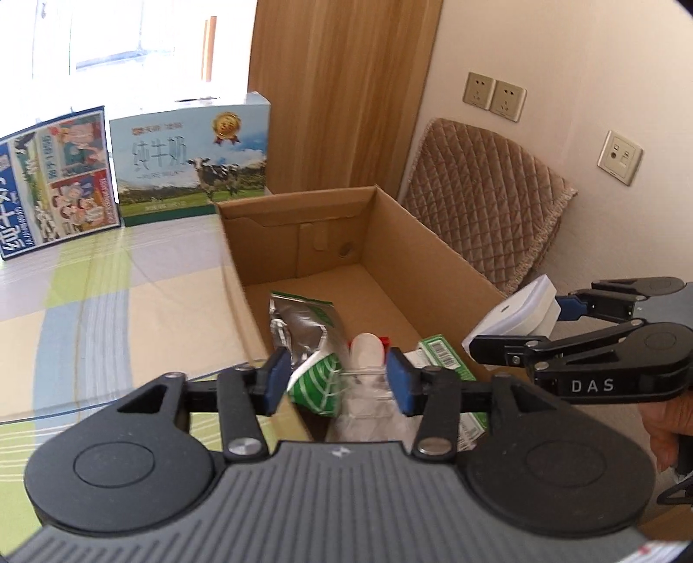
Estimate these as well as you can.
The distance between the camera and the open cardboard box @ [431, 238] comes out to 34 cm.
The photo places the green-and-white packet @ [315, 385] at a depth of 25 cm.
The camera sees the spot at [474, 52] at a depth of 62 cm.
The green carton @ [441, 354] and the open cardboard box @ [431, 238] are 13 cm apart.
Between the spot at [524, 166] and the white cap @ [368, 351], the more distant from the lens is the spot at [524, 166].
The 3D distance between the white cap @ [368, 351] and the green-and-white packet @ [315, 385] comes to 9 cm.
